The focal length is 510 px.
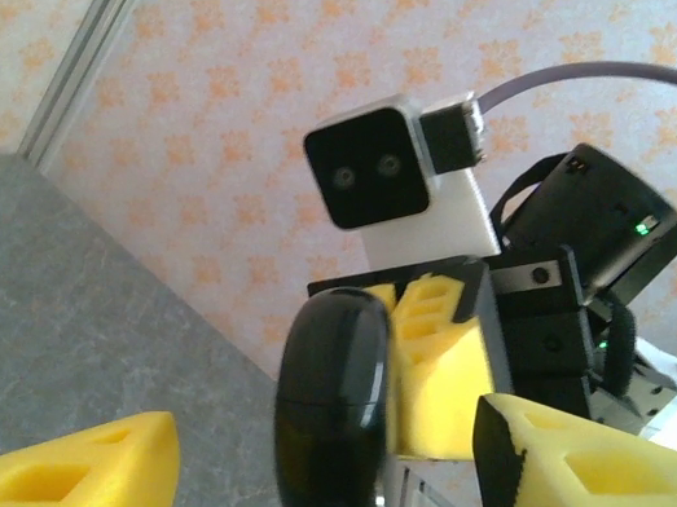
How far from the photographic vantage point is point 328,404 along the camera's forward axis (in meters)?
0.109

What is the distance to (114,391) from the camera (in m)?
0.545

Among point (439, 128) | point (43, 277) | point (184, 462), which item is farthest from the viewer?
point (43, 277)

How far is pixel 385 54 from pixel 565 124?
24.2 cm

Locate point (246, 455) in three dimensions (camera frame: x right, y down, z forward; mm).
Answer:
(-108, 237, 600)

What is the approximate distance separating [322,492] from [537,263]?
113 millimetres

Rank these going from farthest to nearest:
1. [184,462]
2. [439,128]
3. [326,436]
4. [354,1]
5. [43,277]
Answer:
[354,1], [43,277], [184,462], [439,128], [326,436]

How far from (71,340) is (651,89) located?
726 millimetres

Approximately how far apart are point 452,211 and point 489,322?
55mm

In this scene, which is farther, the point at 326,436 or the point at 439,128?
the point at 439,128

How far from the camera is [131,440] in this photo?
7.8 cm

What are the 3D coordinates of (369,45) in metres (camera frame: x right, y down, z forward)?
(0.041, -0.273, 0.661)

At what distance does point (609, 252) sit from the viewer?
229 millimetres

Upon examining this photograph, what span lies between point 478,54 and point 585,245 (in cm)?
48.0

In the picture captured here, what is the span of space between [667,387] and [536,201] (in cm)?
12.8

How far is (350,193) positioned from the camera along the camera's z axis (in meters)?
0.194

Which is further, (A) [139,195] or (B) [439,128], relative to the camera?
(A) [139,195]

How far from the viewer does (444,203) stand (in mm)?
189

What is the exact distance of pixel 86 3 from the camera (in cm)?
68.6

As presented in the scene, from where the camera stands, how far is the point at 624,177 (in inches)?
8.72

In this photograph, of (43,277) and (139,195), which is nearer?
(43,277)

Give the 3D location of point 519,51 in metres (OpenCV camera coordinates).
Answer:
(0.223, -0.250, 0.625)

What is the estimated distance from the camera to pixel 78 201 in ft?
2.656
